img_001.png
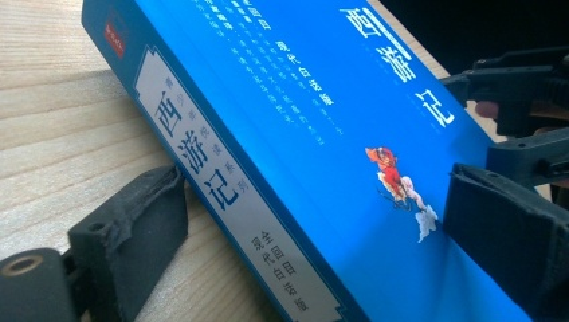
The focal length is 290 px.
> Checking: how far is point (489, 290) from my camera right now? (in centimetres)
8.6
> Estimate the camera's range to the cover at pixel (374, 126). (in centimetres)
10.0
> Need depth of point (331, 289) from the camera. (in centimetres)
6.7
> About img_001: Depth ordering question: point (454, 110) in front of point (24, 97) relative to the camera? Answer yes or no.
No.
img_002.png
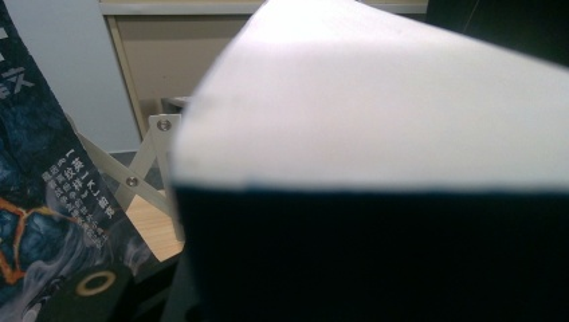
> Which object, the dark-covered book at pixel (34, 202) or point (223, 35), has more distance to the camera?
point (223, 35)
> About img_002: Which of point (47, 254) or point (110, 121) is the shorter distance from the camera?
point (47, 254)
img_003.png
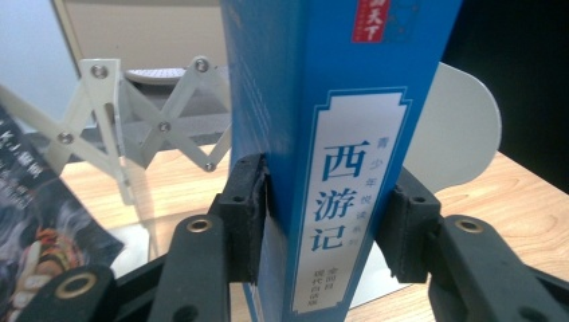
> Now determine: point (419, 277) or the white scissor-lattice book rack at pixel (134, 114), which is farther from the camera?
white scissor-lattice book rack at pixel (134, 114)
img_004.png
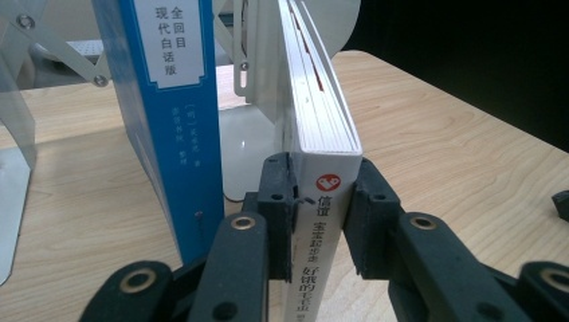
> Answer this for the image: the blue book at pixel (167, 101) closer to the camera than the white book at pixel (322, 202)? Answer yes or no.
No.
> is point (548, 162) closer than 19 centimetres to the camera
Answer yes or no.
No.
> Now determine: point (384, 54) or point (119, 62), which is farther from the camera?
point (384, 54)
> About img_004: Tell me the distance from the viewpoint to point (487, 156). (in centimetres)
30.9
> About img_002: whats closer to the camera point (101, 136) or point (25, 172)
point (25, 172)
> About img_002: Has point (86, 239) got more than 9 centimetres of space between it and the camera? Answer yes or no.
Yes.
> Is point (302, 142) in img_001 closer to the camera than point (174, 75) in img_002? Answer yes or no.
Yes.
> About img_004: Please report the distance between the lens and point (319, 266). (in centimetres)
10.4
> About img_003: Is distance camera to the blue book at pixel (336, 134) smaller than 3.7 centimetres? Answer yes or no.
No.
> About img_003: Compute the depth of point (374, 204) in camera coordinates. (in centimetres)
7.8
